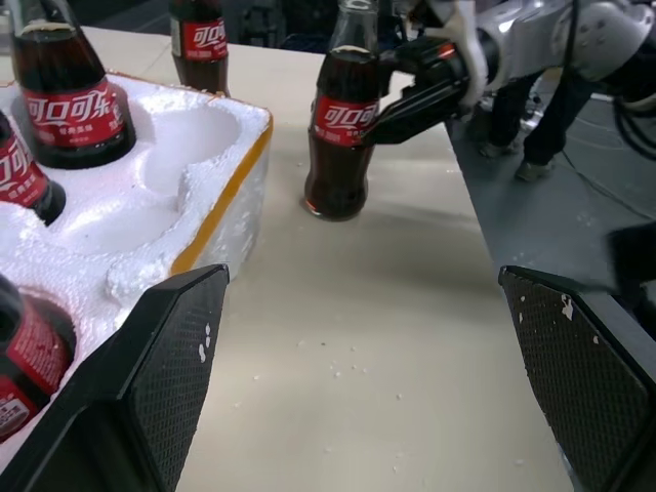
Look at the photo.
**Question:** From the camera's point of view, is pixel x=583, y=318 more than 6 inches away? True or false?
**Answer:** False.

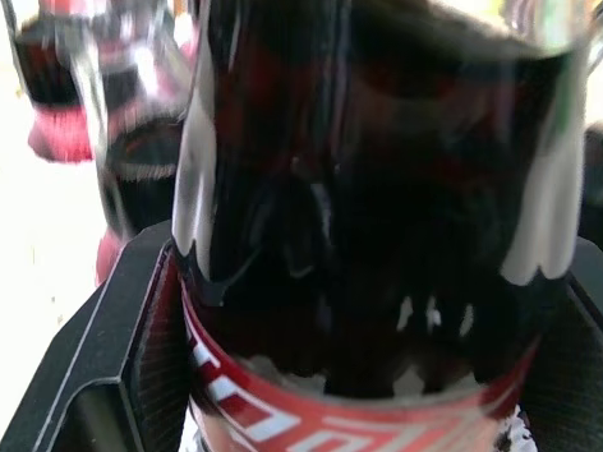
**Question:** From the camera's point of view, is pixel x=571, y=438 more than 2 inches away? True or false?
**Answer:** True.

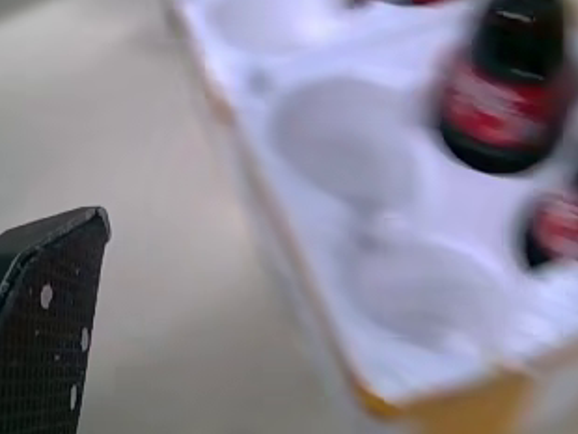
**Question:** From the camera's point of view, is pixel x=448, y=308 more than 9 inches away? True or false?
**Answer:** True.

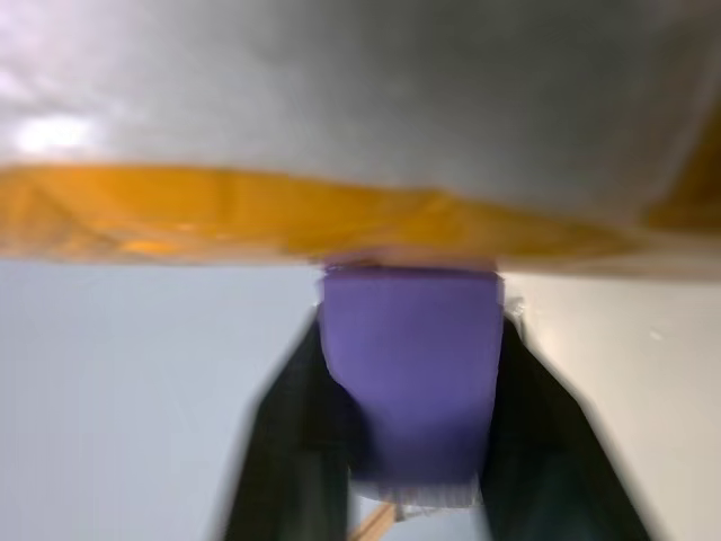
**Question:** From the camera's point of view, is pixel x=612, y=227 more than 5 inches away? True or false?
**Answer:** False.

